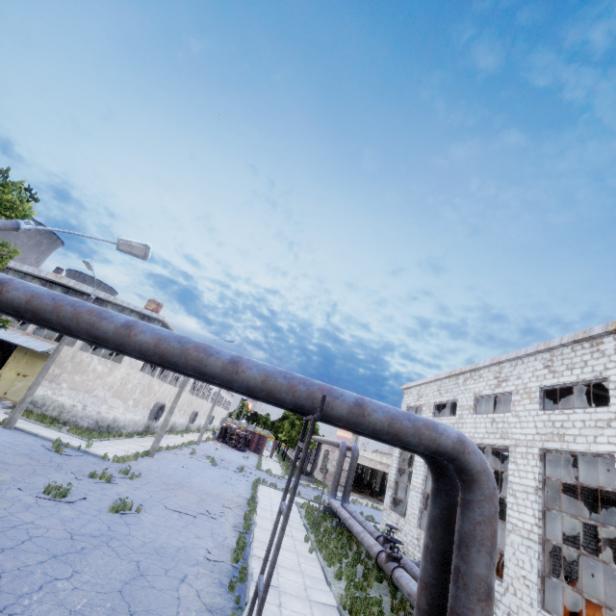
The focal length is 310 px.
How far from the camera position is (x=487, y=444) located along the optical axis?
15.3m

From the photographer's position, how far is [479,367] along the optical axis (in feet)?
57.4

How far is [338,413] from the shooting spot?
509 cm

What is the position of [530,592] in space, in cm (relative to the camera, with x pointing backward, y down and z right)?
(-1081, 998, 782)

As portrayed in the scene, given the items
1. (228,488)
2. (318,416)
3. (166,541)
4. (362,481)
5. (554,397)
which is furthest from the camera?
(362,481)

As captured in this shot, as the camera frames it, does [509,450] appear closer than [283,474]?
Yes

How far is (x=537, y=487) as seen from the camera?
11883 millimetres

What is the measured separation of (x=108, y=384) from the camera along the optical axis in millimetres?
24656

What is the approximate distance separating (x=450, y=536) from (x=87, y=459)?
61.9ft

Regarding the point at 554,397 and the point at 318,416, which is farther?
the point at 554,397

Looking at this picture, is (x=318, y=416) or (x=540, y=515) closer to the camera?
(x=318, y=416)

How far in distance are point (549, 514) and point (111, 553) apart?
15456 mm

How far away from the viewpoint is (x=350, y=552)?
16.0m

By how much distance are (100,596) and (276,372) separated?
6.95 m

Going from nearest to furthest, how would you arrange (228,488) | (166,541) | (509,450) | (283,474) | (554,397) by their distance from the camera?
1. (166,541)
2. (509,450)
3. (554,397)
4. (228,488)
5. (283,474)

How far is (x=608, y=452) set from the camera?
9883mm

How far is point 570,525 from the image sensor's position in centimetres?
2494

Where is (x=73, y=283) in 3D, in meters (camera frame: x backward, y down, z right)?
(-26.56, -2.12, -20.21)

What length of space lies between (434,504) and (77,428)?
24.5 m

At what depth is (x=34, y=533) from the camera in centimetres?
838

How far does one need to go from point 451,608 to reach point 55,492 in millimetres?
13489

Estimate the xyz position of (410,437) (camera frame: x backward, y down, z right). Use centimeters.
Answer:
(-510, 214, 170)

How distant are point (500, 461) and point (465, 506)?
2693cm
